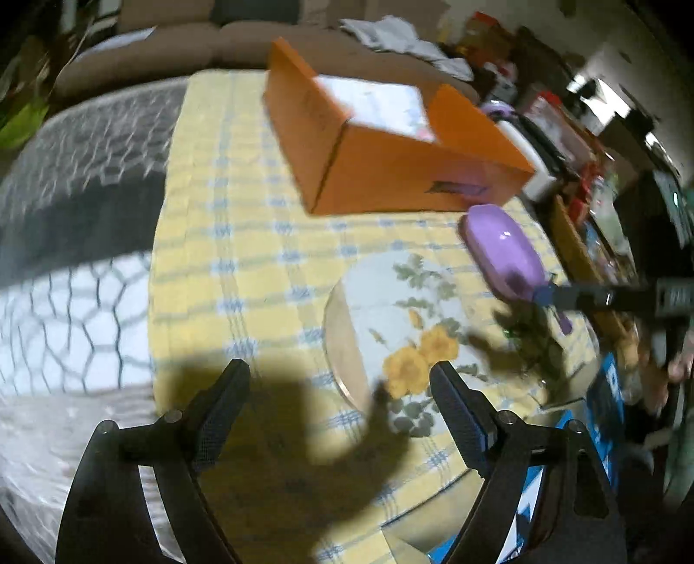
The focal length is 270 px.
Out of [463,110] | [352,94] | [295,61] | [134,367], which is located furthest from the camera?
[463,110]

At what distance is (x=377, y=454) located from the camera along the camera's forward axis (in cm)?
14.5

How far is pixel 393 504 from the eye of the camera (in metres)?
0.13

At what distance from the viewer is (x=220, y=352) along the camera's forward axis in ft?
0.48

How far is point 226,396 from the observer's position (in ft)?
0.28

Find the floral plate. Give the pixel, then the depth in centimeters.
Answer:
[378, 300], 19.8 centimeters

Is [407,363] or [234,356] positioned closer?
[234,356]

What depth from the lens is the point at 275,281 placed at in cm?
17.8

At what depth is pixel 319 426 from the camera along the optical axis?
5.70 inches

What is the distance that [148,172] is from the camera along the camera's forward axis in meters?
0.19

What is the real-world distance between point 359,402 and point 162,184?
9.40 inches

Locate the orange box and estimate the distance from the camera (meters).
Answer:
(391, 174), 0.188 meters

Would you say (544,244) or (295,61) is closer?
(295,61)

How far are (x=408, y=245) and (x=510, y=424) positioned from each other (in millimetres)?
189

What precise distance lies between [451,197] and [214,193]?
0.23 metres

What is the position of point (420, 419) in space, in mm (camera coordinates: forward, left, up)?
(165, -55, -91)

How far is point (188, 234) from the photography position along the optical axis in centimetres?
17.1

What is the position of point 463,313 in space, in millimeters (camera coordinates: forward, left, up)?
(222, -110, -23)

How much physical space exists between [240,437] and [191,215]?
0.16 metres
